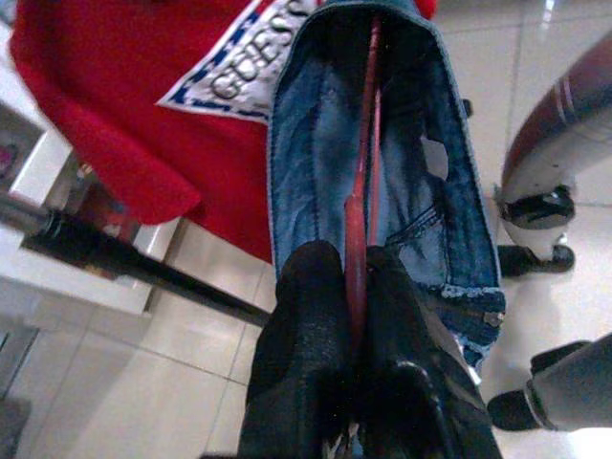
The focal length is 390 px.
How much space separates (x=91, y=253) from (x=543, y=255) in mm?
712

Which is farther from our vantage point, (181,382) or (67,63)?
(181,382)

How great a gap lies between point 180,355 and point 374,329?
111.1 cm

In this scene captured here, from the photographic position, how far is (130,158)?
1.478ft

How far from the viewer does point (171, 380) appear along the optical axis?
1047 millimetres

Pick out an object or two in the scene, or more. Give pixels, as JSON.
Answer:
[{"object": "red hanger", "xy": [360, 172]}]

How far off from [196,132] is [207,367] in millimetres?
738

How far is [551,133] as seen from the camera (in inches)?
16.15

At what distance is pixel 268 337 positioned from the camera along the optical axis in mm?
64

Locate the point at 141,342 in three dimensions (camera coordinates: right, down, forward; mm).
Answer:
(-485, 320, 1129)

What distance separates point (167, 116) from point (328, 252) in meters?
0.420

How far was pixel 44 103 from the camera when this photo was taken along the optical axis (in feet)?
1.238

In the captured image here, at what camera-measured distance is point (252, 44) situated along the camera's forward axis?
41.1 cm

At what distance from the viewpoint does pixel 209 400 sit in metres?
0.986

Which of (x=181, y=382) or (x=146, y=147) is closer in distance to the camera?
(x=146, y=147)

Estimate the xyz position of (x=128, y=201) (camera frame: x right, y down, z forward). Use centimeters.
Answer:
(-22.9, -3.8, 49.5)

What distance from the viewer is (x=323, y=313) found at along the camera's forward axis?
66 millimetres
